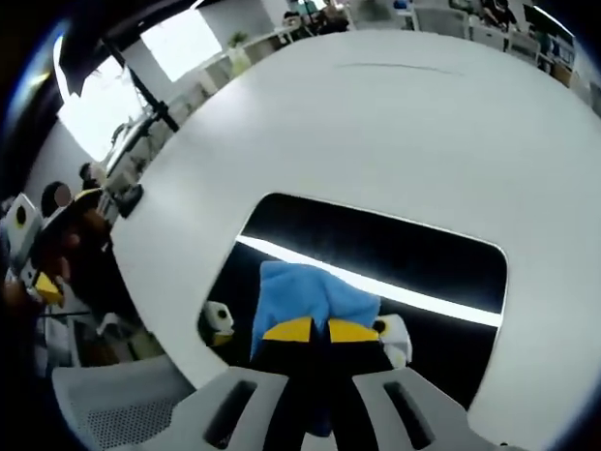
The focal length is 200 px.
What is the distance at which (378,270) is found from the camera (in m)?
0.129

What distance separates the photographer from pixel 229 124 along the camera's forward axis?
0.351m

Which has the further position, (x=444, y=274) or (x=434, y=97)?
(x=434, y=97)

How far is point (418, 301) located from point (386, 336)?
0.030 meters

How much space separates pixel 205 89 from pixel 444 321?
203.14 inches

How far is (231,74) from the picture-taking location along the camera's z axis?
3.312 metres

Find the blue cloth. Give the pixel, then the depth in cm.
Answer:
(314, 298), 11.3 cm

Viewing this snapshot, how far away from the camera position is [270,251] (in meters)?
0.167

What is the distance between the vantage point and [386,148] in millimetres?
186

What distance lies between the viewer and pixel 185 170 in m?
0.323

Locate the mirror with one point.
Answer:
(415, 251)

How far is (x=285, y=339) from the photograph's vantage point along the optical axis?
83 mm

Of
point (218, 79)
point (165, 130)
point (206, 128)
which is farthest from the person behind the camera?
point (218, 79)

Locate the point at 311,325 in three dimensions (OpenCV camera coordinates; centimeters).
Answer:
(0.5, 5.1, 9.6)

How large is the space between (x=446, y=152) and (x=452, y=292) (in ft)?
0.462

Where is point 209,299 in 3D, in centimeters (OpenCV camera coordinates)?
(-8.4, 6.8, 16.6)

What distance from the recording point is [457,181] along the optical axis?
0.464 ft

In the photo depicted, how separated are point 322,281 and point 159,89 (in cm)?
501.7

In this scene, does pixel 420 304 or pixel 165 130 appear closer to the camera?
pixel 420 304
